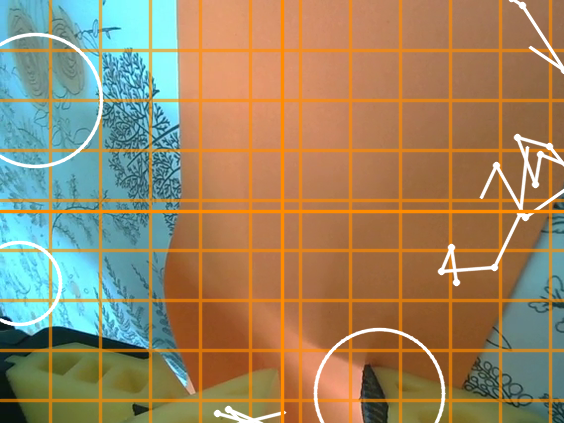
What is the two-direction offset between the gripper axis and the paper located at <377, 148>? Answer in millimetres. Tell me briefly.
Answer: Adjust 9 millimeters right and 56 millimeters up.
